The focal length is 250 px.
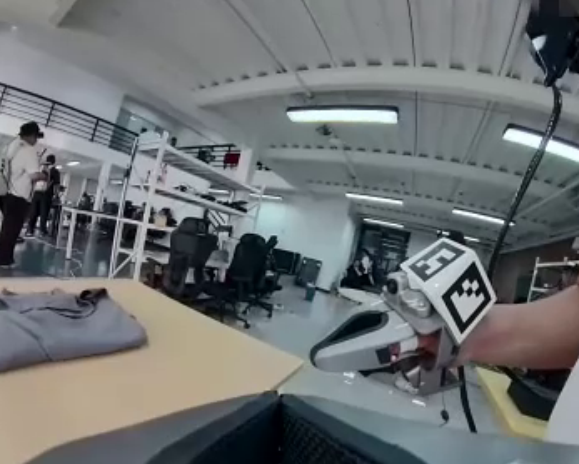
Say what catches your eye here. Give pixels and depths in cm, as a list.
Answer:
- garment (52, 322): 46.2 cm

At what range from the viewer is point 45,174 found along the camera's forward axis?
370.4 centimetres

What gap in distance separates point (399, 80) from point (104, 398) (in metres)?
2.71

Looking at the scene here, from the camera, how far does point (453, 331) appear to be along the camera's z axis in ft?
0.67

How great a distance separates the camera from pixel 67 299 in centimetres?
59.1

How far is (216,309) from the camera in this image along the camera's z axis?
3.14 meters

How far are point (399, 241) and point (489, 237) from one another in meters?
2.13

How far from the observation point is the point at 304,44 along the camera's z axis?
2.10 m

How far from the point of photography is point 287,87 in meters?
2.53

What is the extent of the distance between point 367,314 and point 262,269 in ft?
10.15

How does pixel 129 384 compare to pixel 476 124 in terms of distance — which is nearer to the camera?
pixel 129 384

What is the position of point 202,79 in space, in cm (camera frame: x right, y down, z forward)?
(-105.2, -195.7, 291.0)

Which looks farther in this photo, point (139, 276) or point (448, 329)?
point (139, 276)

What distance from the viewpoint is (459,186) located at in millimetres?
4204

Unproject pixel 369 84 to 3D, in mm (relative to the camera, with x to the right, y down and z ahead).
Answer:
(739, -1378, 2188)

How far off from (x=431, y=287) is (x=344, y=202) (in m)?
5.50

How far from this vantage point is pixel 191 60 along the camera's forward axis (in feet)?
8.39

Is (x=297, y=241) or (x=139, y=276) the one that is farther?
(x=297, y=241)
